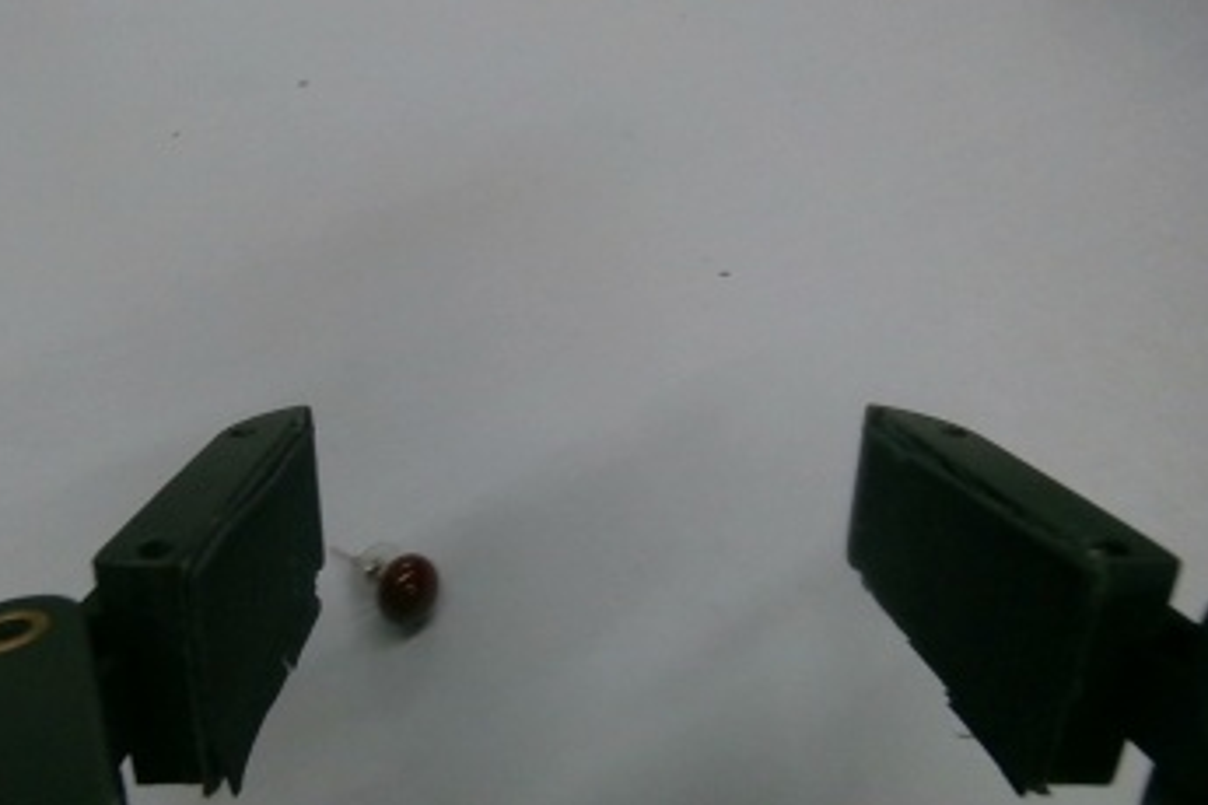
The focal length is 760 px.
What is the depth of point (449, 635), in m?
0.127
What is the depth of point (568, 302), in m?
0.159
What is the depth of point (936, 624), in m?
0.081
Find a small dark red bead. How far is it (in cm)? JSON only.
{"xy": [407, 575], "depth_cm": 12.8}
